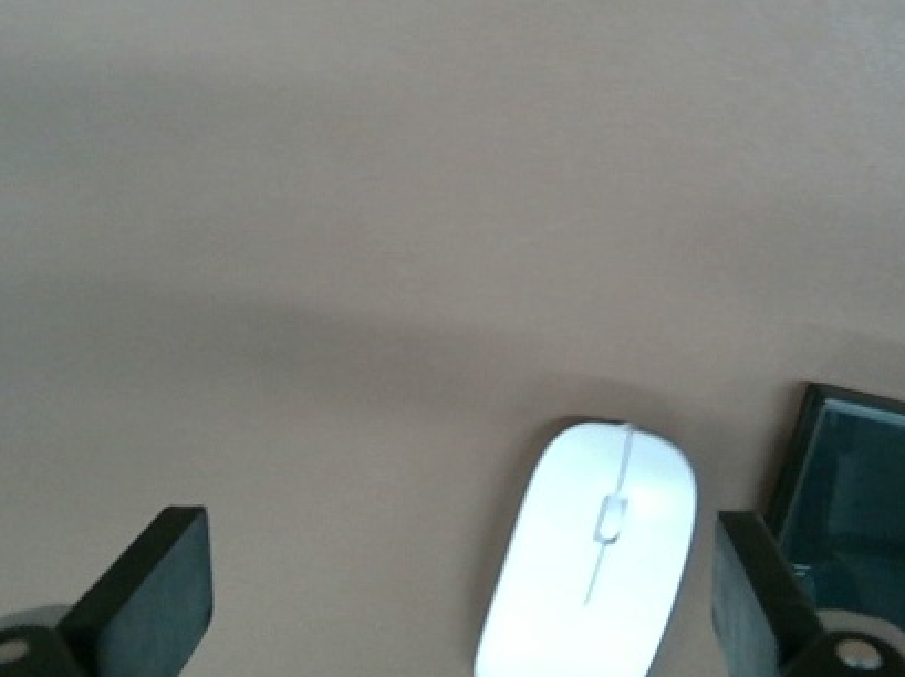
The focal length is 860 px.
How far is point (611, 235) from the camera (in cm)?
28.1
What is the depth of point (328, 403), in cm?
29.3
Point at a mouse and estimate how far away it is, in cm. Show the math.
Position in the image: (600, 543)
Endpoints: (509, 548), (674, 600)
Size in pixels = √((674 - 509)² + (600 - 548)²) = 173 px
Real size ≈ 5.7 cm
Depth = focal length · real size / size in pixels = 860 · 5.7 / 173 = 28.3 cm
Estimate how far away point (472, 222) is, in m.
0.28
